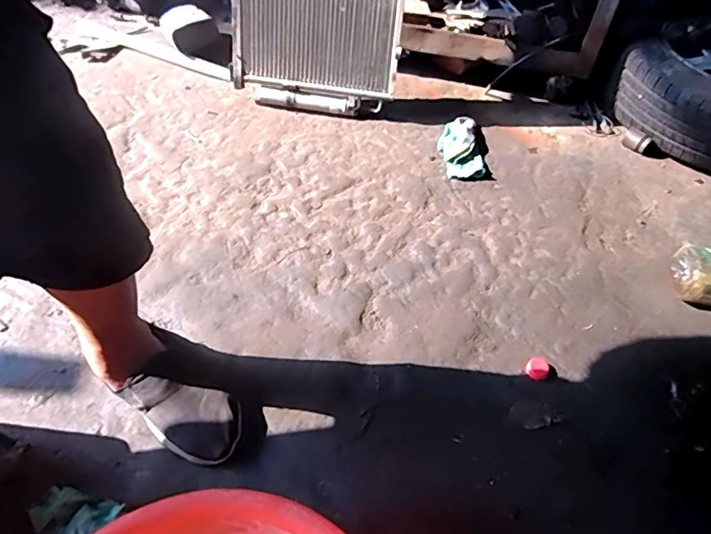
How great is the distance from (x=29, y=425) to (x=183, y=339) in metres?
0.211

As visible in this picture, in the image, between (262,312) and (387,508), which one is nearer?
(387,508)

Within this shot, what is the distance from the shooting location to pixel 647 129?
3.693 feet

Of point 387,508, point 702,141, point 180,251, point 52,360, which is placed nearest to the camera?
point 387,508

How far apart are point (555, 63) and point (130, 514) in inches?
49.02

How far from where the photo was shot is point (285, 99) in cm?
115.8

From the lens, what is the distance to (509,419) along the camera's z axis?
0.697m

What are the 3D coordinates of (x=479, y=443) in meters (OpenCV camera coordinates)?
(0.170, 0.241, 0.674)

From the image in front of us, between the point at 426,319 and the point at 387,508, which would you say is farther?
the point at 426,319

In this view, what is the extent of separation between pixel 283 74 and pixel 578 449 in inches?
37.20

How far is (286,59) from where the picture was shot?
112.1cm

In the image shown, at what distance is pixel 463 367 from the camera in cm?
75.2

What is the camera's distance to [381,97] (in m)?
1.138

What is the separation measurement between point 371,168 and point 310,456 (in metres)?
0.602

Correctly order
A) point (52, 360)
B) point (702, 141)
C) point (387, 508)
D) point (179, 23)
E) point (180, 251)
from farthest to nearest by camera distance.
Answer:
point (179, 23), point (702, 141), point (180, 251), point (52, 360), point (387, 508)

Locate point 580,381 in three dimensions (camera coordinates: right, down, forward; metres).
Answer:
(0.341, 0.174, 0.739)

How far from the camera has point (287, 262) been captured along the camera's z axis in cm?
87.3

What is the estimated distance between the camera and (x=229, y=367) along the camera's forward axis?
743 millimetres

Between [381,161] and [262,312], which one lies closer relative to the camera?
[262,312]

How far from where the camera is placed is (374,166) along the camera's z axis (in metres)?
1.055

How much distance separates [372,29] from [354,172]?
0.320 meters

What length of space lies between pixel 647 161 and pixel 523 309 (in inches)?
23.23

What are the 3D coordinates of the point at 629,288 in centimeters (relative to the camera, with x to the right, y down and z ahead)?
(48.7, 3.9, 86.1)
